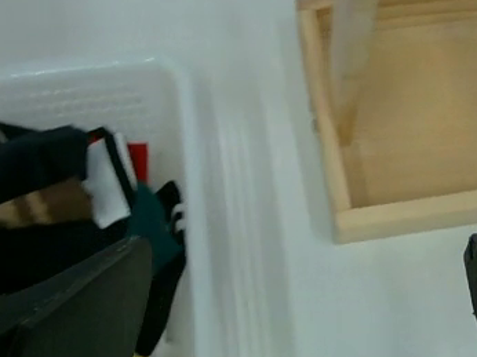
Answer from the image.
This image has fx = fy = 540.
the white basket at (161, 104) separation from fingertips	14.1 in
